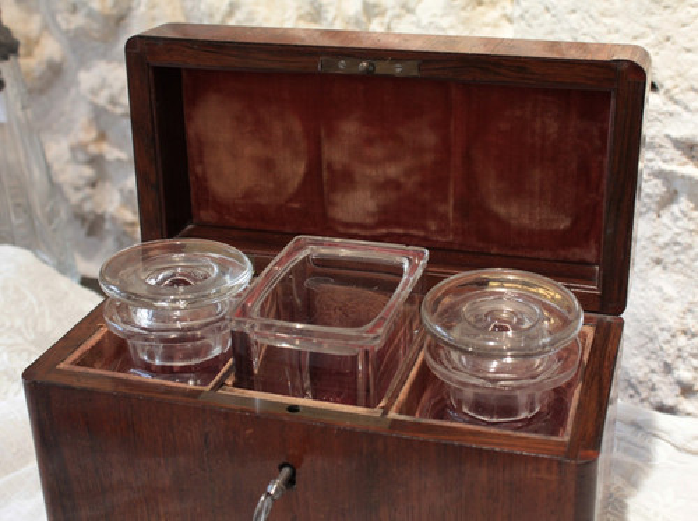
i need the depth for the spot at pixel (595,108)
About 860 mm
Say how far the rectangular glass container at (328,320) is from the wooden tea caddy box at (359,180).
About 102 mm
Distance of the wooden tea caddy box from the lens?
About 931 mm
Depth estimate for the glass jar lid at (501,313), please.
About 831 mm
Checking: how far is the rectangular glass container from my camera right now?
About 873 mm
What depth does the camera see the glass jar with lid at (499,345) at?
About 782 mm
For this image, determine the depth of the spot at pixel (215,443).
About 792 mm
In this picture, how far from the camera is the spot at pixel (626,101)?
About 819 mm
